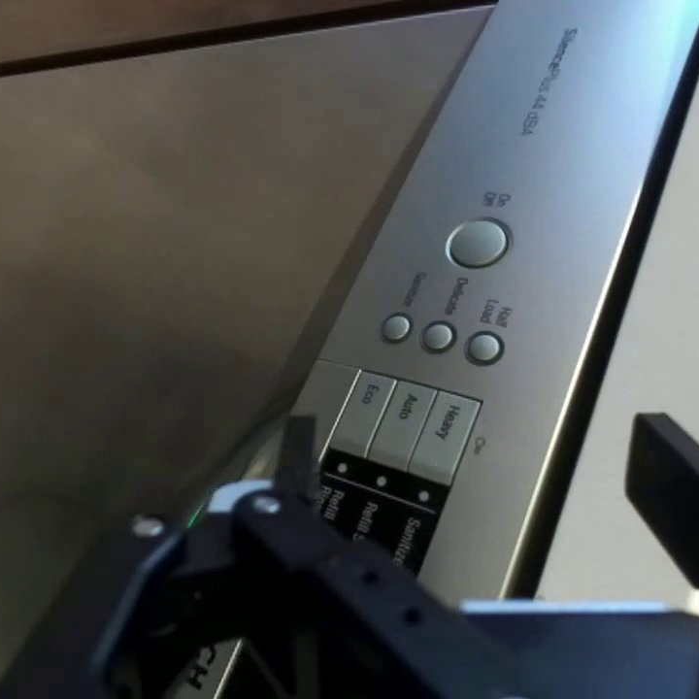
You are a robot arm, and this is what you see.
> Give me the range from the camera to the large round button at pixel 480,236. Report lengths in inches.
10.4 in
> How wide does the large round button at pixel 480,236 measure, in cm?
2.2 cm
